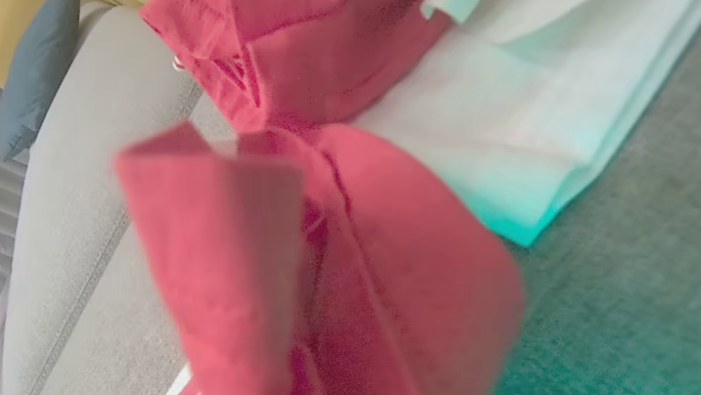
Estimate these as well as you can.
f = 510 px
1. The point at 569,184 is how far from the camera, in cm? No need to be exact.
Approx. 10 cm.
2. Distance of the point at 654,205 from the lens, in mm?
Approx. 93 mm.
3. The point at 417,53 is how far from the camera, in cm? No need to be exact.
Approx. 13 cm.
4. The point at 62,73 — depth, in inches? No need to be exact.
Approx. 58 in.
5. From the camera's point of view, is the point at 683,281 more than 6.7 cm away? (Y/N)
Y.
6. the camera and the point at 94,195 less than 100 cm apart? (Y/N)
Y.
